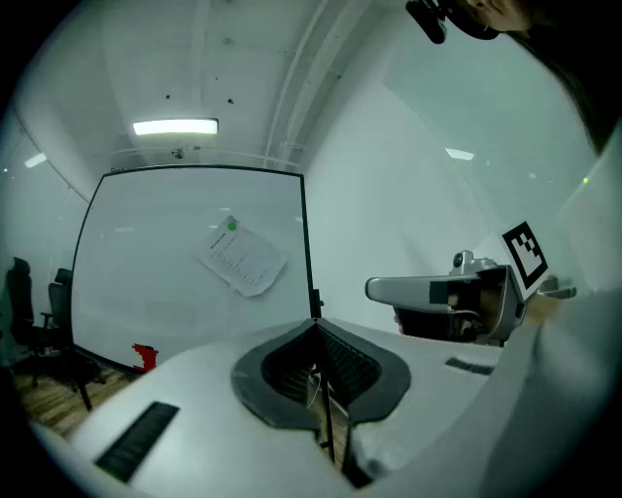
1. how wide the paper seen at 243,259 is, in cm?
That'd be about 21.4 cm.
